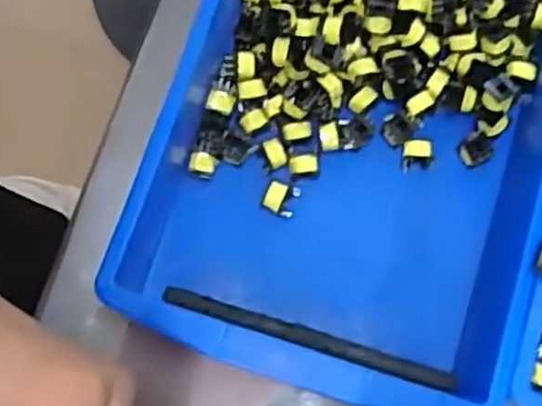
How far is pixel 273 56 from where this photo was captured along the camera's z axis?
1.545ft

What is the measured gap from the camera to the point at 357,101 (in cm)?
49.4

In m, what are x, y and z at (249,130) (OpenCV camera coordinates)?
(-0.015, -0.050, 0.488)

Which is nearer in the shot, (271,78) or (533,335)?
(533,335)

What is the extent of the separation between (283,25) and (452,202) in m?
0.17

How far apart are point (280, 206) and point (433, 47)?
15.0cm

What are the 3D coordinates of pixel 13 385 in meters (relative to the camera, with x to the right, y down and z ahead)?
(-0.083, 0.059, 0.231)

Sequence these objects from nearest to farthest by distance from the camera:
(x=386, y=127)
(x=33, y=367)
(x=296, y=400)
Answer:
(x=33, y=367) → (x=296, y=400) → (x=386, y=127)

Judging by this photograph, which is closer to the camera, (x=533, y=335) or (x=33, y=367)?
(x=33, y=367)

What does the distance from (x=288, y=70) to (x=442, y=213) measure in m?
0.14

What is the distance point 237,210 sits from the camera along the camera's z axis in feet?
1.59

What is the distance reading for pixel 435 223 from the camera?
0.49 meters

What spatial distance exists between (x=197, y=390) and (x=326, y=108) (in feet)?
0.67

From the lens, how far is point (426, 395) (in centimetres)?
37.9

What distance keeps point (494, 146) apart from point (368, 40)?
0.377 ft

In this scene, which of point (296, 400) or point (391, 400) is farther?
point (296, 400)

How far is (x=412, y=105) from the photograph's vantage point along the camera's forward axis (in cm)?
49.6

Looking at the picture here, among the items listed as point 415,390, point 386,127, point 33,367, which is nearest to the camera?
point 33,367

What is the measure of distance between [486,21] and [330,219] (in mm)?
173

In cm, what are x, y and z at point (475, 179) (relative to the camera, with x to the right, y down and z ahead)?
(14.2, -1.6, 48.9)

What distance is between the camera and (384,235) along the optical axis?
0.49 metres

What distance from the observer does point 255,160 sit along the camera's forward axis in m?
0.49

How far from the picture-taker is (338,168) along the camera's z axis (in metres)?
0.50
